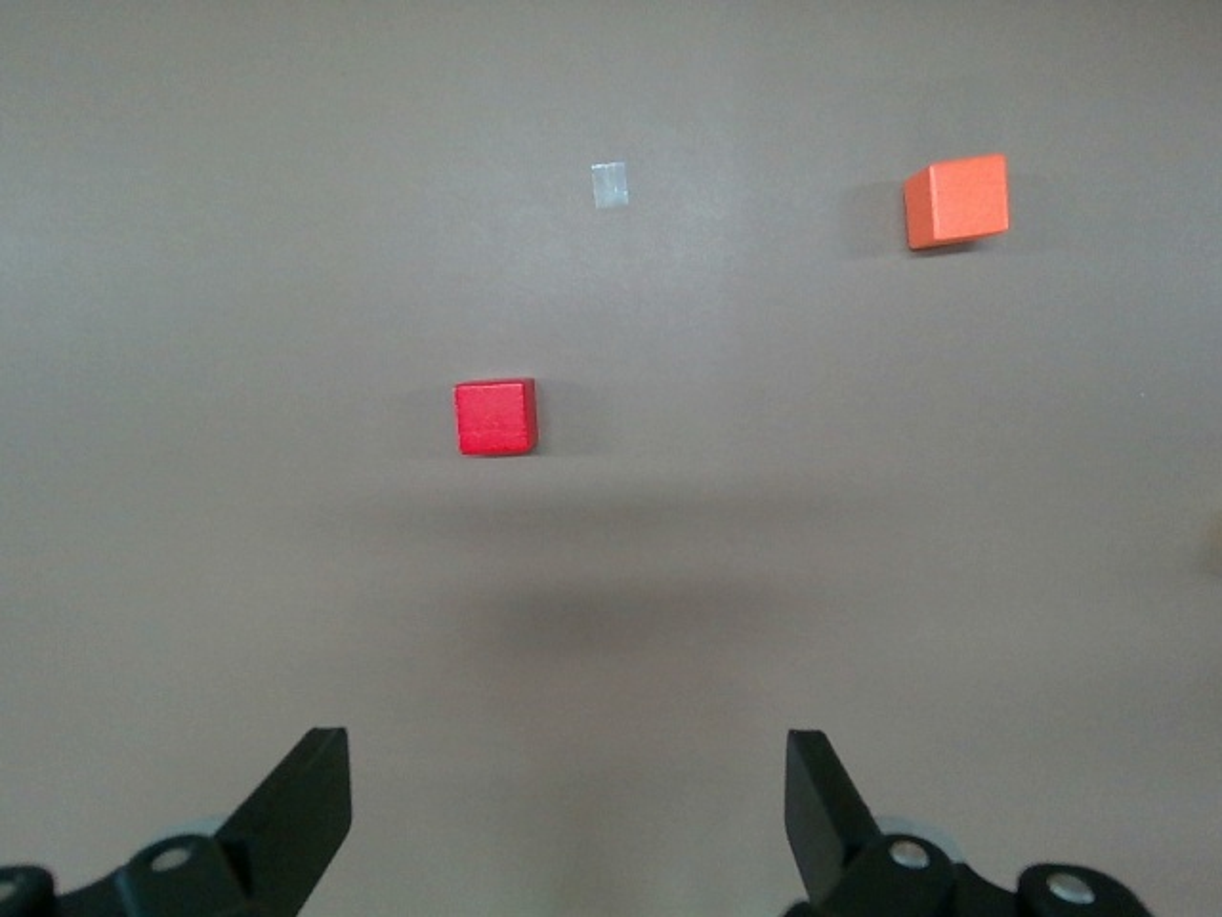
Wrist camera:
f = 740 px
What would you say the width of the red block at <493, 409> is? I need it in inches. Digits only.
2
